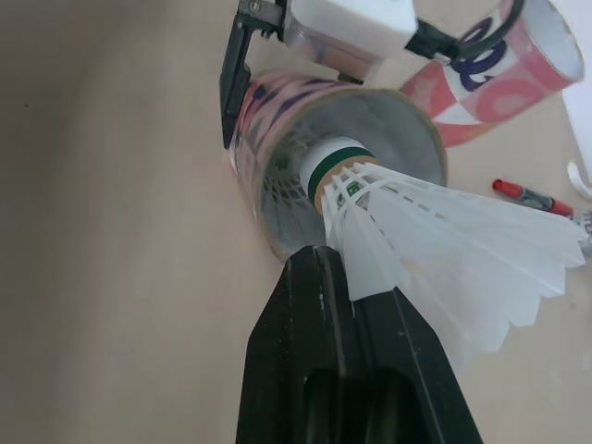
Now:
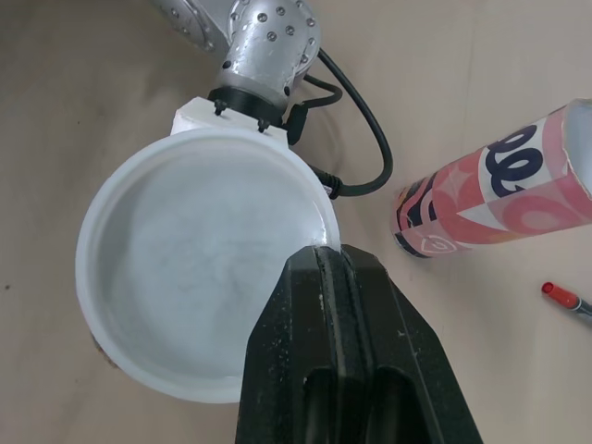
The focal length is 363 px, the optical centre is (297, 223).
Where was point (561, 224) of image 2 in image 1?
[527, 102]
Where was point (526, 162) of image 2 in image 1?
[491, 51]
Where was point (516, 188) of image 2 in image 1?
[486, 78]
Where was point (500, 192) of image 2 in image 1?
[471, 87]
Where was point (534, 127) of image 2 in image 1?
[489, 19]
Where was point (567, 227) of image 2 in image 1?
[531, 104]
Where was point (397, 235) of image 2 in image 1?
hidden
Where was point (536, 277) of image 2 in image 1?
[487, 177]
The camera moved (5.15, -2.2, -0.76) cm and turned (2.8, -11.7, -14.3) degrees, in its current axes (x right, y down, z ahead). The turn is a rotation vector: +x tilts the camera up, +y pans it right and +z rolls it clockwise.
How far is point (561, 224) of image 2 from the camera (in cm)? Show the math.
Same point in image 1: (527, 102)
Lens distortion: small
Corrected for the turn = (527, 102) rotated by (-2.8, 11.7, 14.3) degrees = (670, 182)
Disparity in x = 670 − 561 = 109 px
Pixels from centre = 670 − 297 = 373 px
Depth = (focal length × move right − pixels from centre × move ahead) / disparity = (363 × 5.15 − 373 × (-0.76)) / 109 = (1869.45 − (-283.48)) / 109 = 2152.93 / 109 = 19.8 cm
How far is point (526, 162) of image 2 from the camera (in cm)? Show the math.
Same point in image 1: (491, 51)
Lens distortion: small
Corrected for the turn = (491, 51) rotated by (-2.8, 11.7, 14.3) degrees = (636, 117)
Disparity in x = 636 − 526 = 110 px
Pixels from centre = 636 − 297 = 339 px
Depth = (focal length × move right − pixels from centre × move ahead) / disparity = (363 × 5.15 − 339 × (-0.76)) / 110 = (1869.45 − (-257.64)) / 110 = 2127.09 / 110 = 19.3 cm
